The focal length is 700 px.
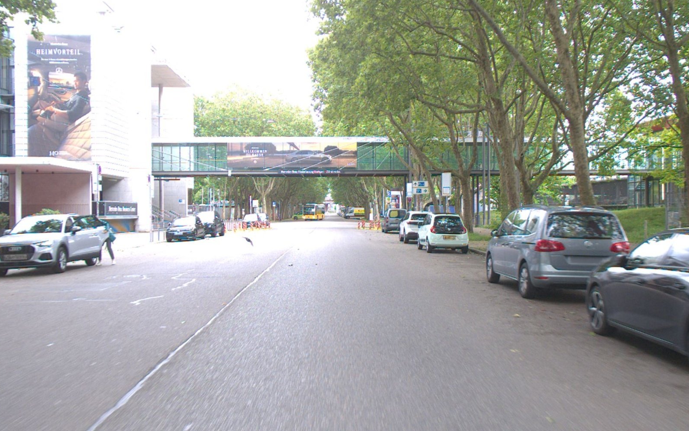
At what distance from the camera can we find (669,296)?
24.0 ft

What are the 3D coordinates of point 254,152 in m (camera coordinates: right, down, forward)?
(-8.30, -5.52, 64.44)

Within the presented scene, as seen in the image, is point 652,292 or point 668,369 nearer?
point 668,369

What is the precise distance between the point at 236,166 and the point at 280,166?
4.05 metres

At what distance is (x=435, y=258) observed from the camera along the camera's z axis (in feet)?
79.2

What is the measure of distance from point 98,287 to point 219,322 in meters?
6.51

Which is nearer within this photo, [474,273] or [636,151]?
[474,273]

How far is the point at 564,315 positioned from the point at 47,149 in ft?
154

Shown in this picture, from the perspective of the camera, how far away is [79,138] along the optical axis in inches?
1986

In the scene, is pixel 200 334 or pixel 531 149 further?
pixel 531 149

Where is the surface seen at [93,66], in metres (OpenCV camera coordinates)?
(-18.05, -10.23, 50.50)

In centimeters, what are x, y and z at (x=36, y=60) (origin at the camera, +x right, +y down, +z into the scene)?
(-2211, -1063, 5041)

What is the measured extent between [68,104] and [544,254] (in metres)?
45.3

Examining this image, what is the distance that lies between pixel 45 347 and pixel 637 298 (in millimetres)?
6932

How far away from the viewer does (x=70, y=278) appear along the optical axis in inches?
702

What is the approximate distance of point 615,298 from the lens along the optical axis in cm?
866

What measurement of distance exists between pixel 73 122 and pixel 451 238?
33.8 m

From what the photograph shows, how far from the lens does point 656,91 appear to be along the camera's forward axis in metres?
34.3

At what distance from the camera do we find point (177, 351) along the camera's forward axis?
767 centimetres

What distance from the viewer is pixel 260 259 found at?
2299 centimetres

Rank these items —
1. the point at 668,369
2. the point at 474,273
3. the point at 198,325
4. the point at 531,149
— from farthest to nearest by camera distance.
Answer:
the point at 531,149
the point at 474,273
the point at 198,325
the point at 668,369

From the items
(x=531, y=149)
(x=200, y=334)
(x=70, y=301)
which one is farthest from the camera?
(x=531, y=149)

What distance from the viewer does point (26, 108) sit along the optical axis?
50.5 m
